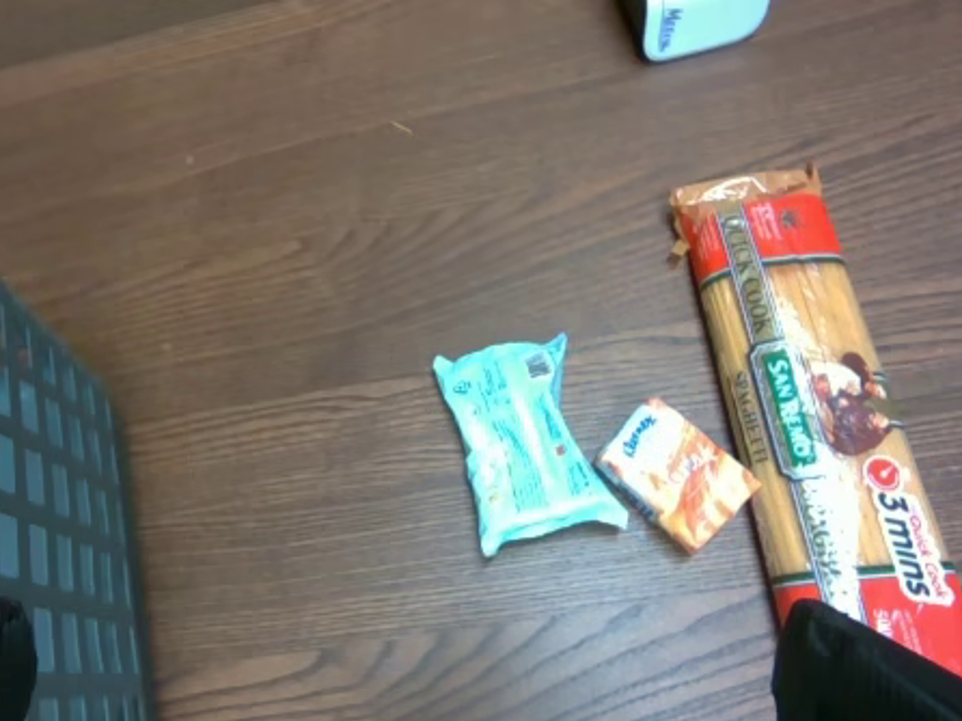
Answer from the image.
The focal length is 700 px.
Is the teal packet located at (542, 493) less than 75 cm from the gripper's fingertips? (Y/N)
Y
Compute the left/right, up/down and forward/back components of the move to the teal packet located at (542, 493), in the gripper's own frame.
right by 8.3 cm, then down by 15.2 cm, then forward by 25.5 cm
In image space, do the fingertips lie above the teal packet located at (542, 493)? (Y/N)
N
